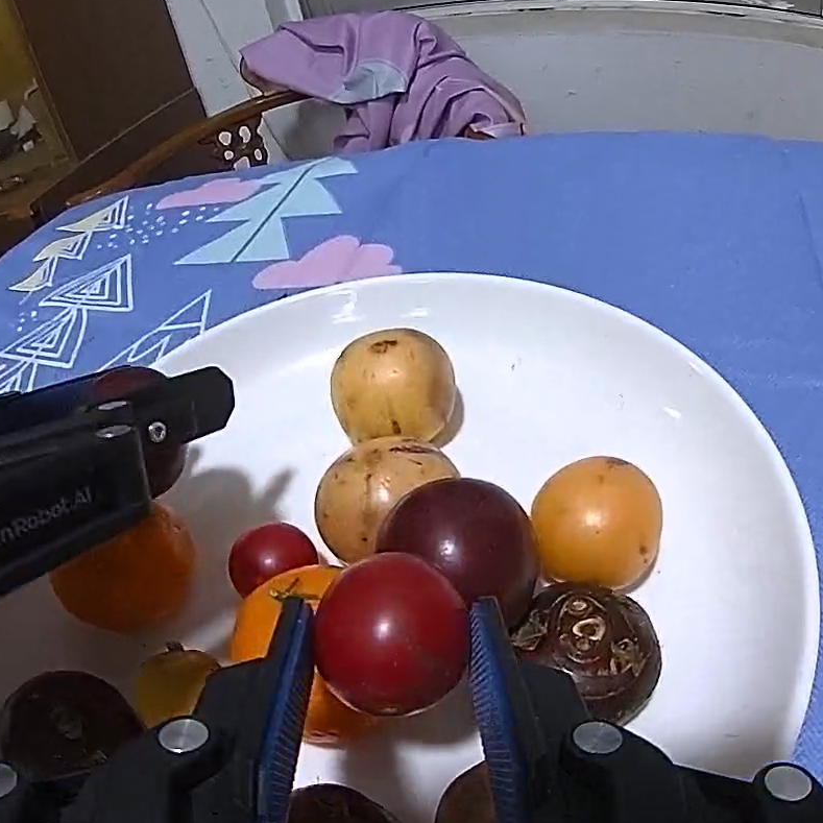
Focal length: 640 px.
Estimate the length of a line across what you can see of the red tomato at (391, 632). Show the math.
True size ≈ 3.2 cm
Endpoints: (391, 553), (391, 718)
Size in pixels = 718 − 553 = 165 px
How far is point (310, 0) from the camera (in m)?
1.13
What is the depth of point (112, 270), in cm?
41.4
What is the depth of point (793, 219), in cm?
29.7
